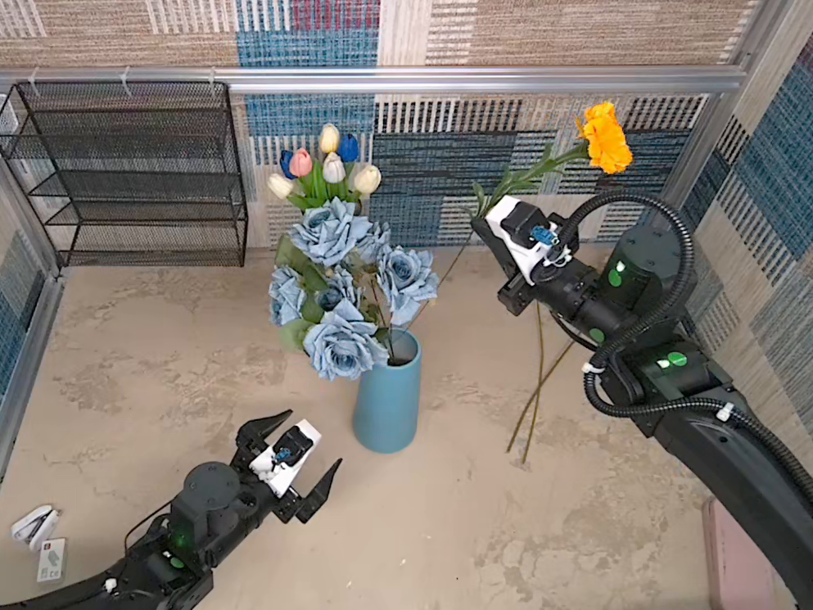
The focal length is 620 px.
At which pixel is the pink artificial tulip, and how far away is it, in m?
(300, 164), 0.932 m
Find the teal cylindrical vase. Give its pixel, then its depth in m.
(387, 395), 0.855 m
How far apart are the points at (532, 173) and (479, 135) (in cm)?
47.7
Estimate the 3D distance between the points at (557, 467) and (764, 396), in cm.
34.2
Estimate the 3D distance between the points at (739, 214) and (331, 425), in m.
0.748
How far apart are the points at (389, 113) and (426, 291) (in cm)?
47.6
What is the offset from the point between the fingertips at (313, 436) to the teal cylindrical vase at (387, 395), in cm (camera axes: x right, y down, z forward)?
10.0, -4.8, 4.3
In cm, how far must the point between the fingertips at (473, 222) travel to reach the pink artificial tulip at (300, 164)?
33.3
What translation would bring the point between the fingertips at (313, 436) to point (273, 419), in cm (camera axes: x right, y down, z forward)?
-5.1, -2.8, -3.1
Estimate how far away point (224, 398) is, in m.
1.026
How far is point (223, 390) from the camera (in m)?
1.035
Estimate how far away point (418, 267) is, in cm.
72.7
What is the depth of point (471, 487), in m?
0.941
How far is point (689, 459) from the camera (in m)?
0.523
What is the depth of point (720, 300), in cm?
107.0
